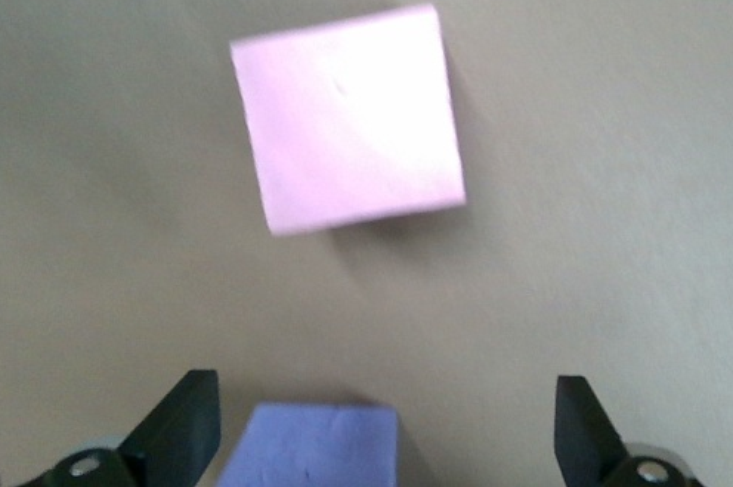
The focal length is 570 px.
Give me the fingertip distance to the pink block at 346,99.
A: 1.6 inches B: 3.6 inches C: 0.3 inches D: 0.7 inches
B
Must the end effector translate rightward to align with the purple block at 312,468?
A: No B: Yes
A
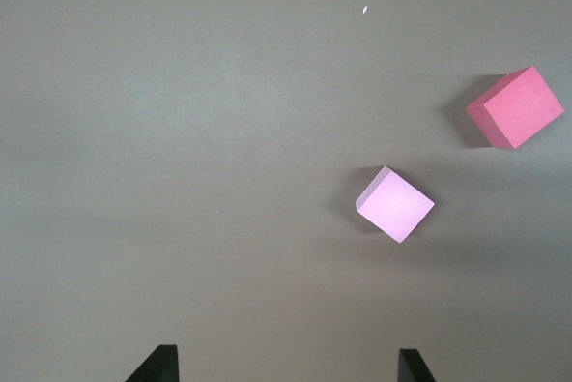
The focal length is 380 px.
Give me the fingertip distance to the pink block at 520,105.
A: 23.7 inches B: 14.6 inches
B
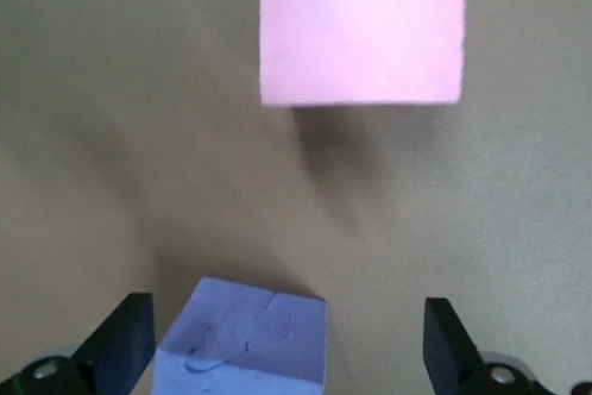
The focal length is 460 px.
Give me the fingertip distance to the purple block at 241,352.
A: 1.0 inches B: 1.7 inches
A
